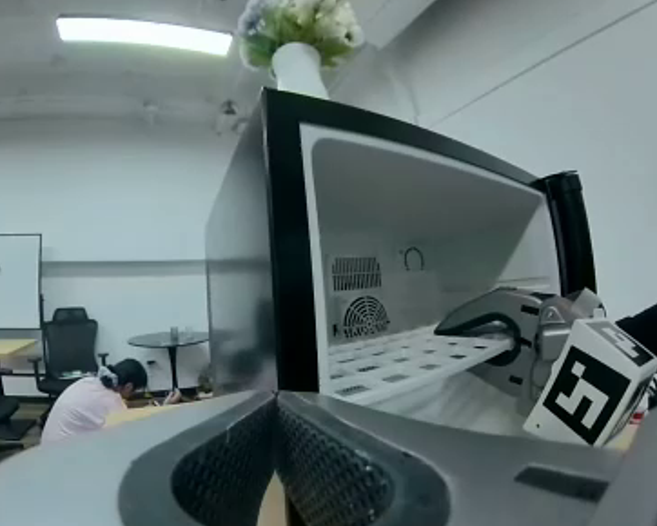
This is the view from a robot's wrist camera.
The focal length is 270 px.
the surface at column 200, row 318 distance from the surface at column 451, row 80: 3.07 m
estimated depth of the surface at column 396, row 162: 0.20 m
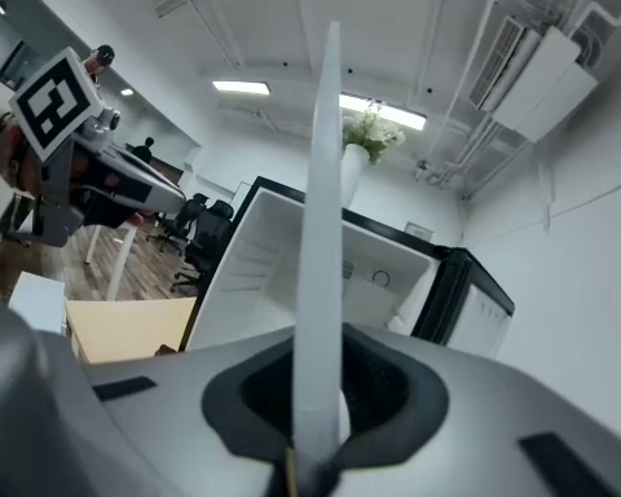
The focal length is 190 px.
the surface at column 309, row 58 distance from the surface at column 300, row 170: 1.83 m
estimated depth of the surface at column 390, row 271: 0.49 m
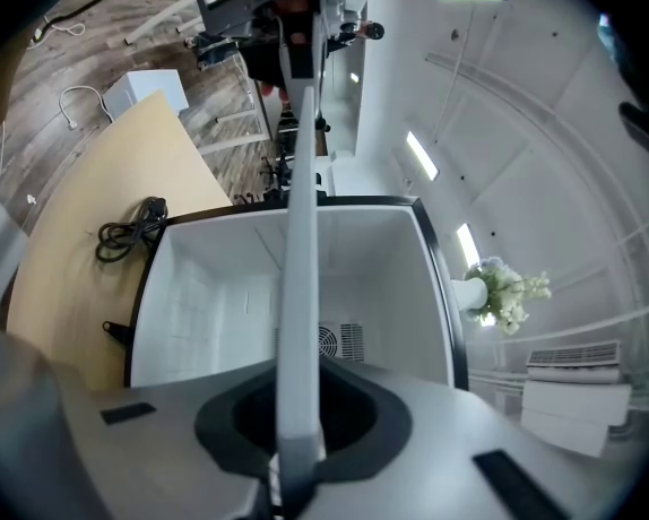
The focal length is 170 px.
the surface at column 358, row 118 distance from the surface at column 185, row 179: 4.15 m
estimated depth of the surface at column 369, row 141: 3.67 m
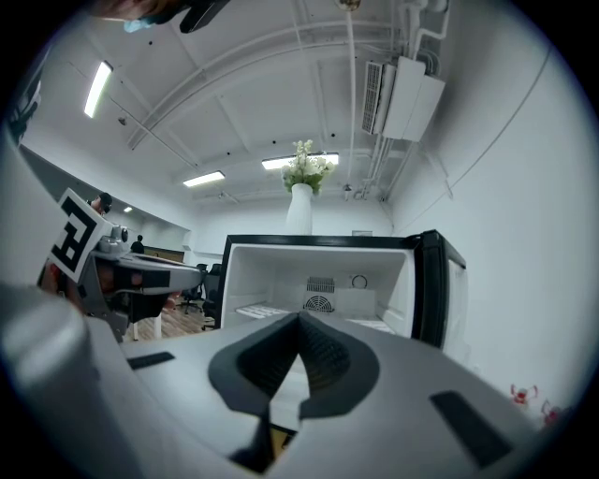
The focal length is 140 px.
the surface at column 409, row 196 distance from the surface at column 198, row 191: 5.13 m
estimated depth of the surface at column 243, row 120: 1.84 m
